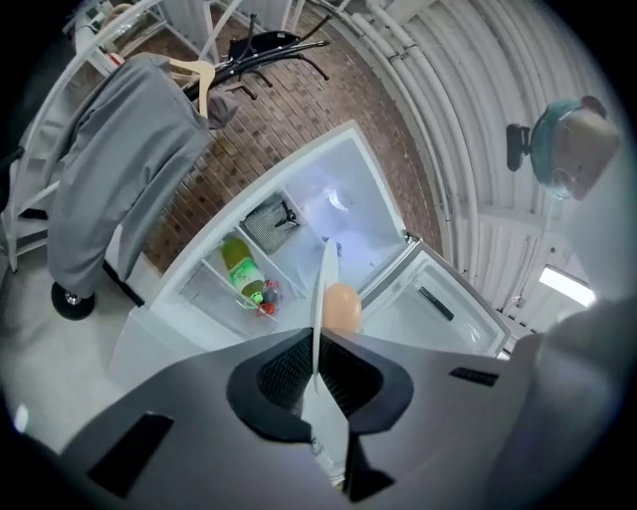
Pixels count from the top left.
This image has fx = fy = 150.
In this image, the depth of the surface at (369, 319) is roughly 43.1 centimeters.
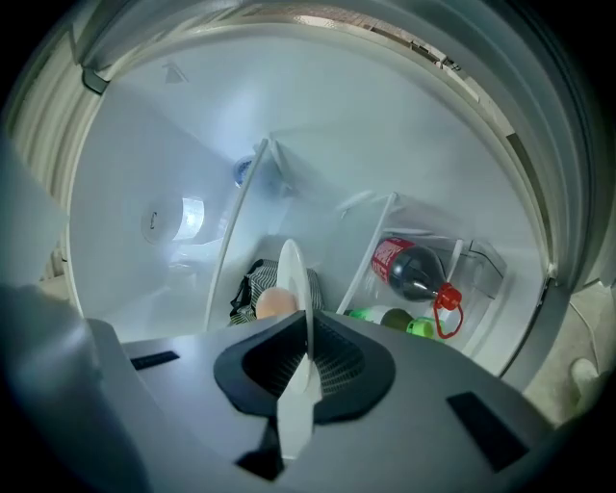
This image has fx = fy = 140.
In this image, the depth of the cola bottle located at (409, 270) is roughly 22.4 centimeters.
